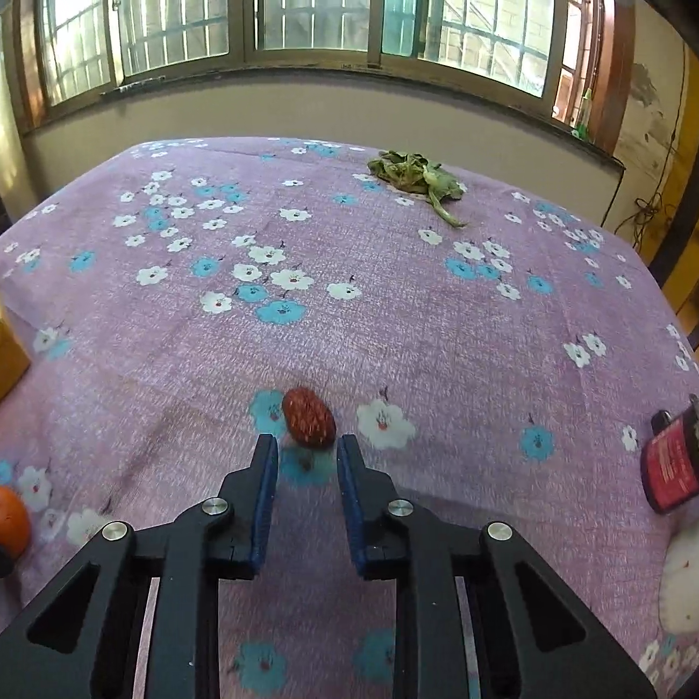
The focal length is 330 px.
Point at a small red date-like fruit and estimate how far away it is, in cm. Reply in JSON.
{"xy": [307, 417], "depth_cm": 13.2}
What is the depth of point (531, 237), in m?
0.27
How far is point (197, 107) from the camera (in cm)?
91.1
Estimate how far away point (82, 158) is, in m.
1.15
